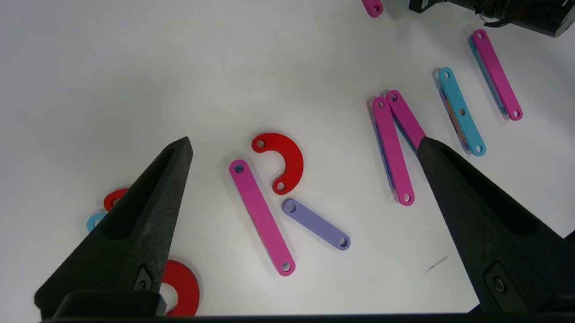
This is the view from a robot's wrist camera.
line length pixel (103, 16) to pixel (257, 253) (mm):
290
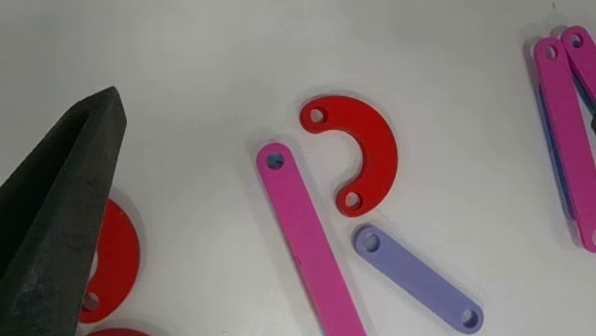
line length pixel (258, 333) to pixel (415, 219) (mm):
107
